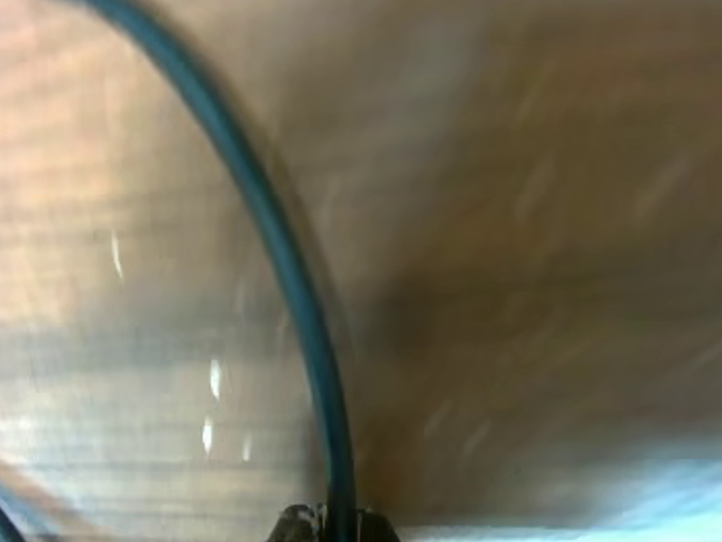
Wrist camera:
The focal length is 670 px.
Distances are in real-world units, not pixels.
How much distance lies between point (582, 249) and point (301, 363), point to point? 4.2 cm
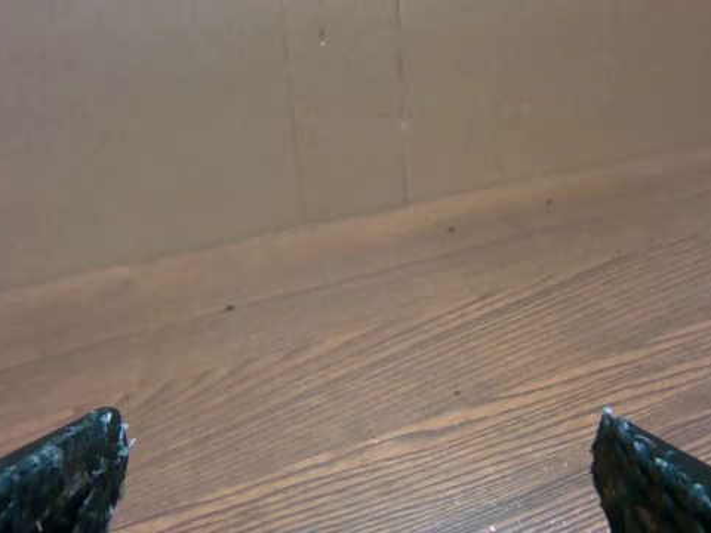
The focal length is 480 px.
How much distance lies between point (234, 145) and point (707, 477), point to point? 57.5 cm
